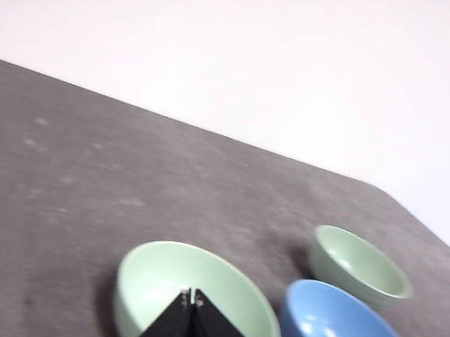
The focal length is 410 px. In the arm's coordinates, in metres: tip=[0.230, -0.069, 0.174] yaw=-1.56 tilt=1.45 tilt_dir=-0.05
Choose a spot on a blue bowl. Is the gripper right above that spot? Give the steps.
Blue bowl: at (344, 333)
Going straight down, the gripper lands: below the picture
Error right in the picture ≈ 0.246 m
Error up in the picture ≈ 0.229 m
Picture right, in the arm's axes = (cos(yaw), sin(yaw)) = (cos(-1.56), sin(-1.56)) = (0.011, -1.000)
Picture up, in the arm's axes = (-sin(yaw), cos(yaw)) = (1.000, 0.011)
Move = error right × picture right + error up × picture up = 0.246 × (0.011, -1.000) + 0.229 × (1.000, 0.011) = (0.232, -0.243) m
Goal = tip + move = (0.230, -0.069) + (0.232, -0.243) = (0.462, -0.312) m
Distance to move = √(0.232² + (-0.243)²) = 0.336 m
Lined up (within 0.02 m)? 0.336 ≥ 0.02, so no
